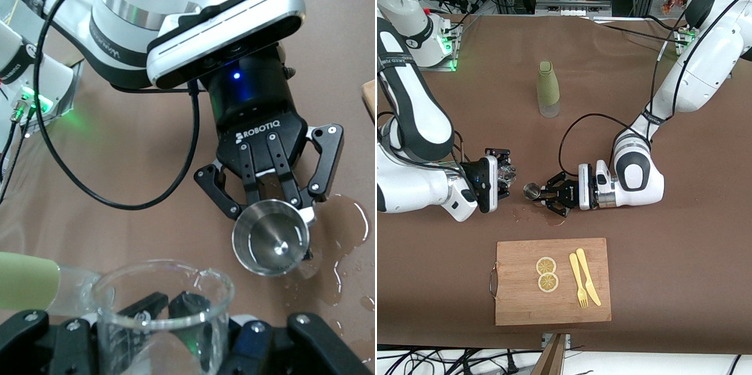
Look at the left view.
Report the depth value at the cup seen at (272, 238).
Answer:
21.2 centimeters
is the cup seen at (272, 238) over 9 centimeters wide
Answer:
Nope
